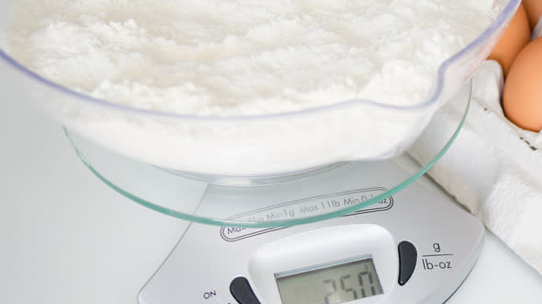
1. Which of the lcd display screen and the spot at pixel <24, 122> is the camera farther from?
spot at pixel <24, 122>
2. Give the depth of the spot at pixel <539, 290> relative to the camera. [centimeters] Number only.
43.2
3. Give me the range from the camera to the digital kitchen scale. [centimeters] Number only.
41.7
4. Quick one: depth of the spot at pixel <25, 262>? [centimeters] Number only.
43.7
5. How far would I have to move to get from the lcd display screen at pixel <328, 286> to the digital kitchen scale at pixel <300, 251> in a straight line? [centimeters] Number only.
2.0
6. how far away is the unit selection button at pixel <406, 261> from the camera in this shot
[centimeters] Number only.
41.7
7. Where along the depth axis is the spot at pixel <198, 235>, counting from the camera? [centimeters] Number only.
42.3
